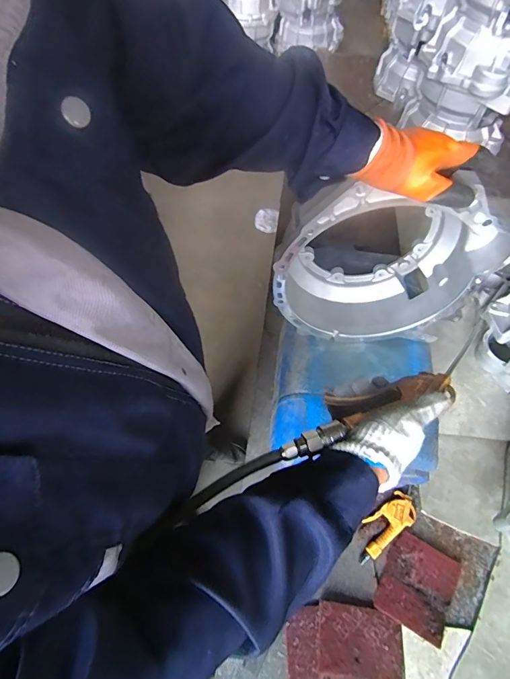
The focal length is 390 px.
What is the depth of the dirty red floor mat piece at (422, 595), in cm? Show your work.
Endpoints: (405, 531), (439, 647)
True size: about 23.1 cm
Size in pixels = sqrt((439 - 405)^2 + (647 - 531)^2) = 121 px
Depth = focal length * true size / size in pixels = 390 * 23.1 / 121 = 74.5 cm
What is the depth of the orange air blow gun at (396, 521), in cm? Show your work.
Endpoints: (359, 558), (414, 505)
True size: about 15.5 cm
Size in pixels = sqrt((414 - 359)^2 + (558 - 505)^2) = 76 px
Depth = focal length * true size / size in pixels = 390 * 15.5 / 76 = 79.5 cm
